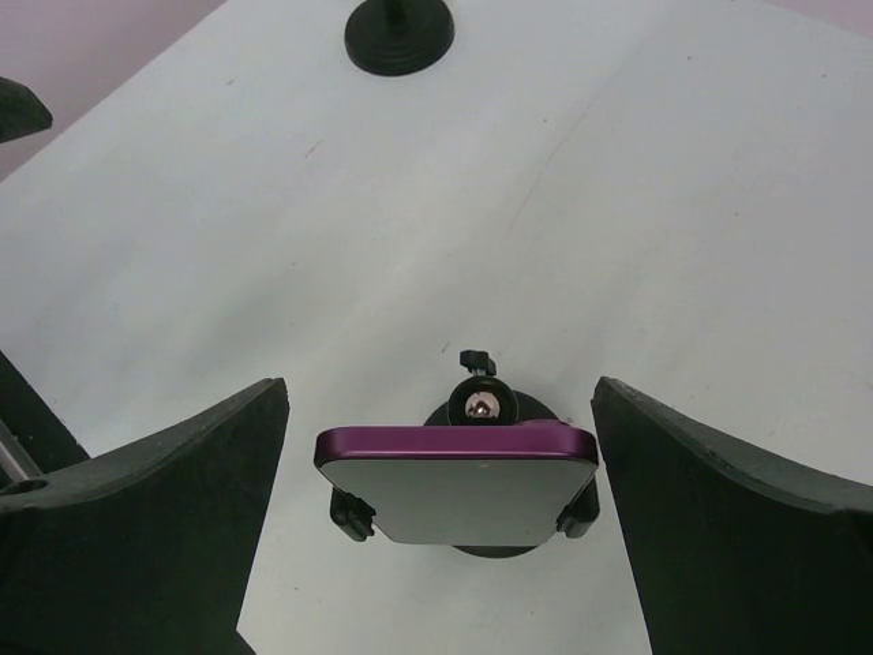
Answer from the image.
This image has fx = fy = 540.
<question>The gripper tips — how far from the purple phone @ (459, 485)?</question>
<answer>26 millimetres</answer>
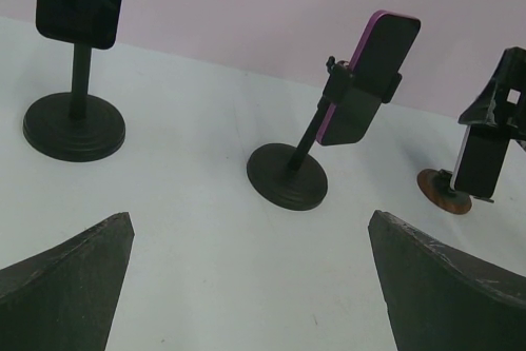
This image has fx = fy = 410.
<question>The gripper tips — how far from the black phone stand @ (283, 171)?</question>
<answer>388 millimetres</answer>
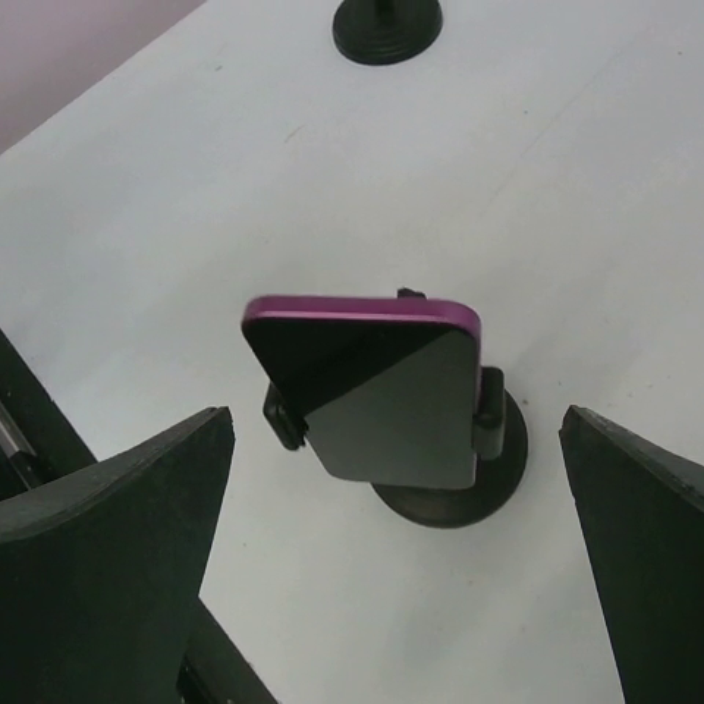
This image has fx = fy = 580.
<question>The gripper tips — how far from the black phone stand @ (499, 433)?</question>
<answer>74 millimetres</answer>
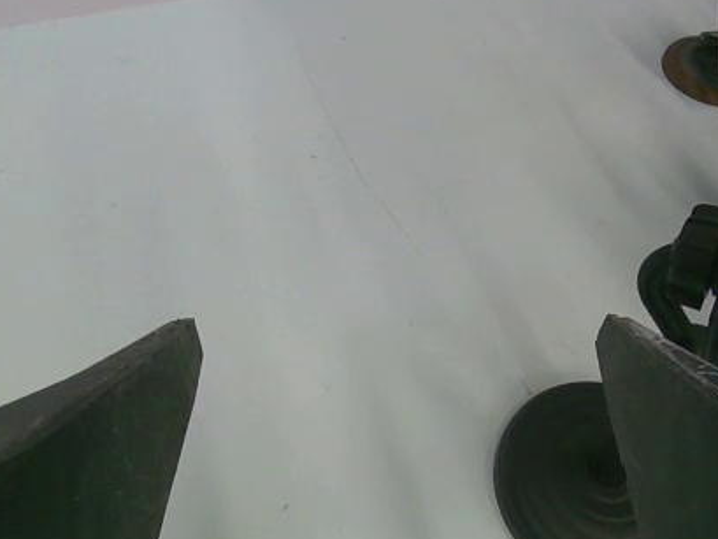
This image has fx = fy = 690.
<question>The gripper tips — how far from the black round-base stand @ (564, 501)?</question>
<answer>252 millimetres</answer>
